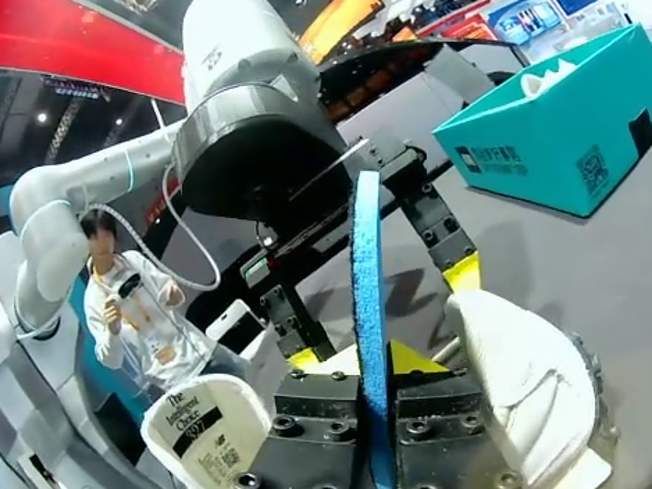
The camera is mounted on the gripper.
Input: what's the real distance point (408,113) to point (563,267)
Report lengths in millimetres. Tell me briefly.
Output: Just about 2406 mm.
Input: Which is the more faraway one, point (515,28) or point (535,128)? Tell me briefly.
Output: Point (515,28), I'd say.
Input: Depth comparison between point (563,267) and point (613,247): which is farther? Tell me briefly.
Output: I think point (563,267).
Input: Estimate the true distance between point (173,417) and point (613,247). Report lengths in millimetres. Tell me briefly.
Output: Close to 330 mm.
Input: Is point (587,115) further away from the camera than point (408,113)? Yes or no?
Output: no
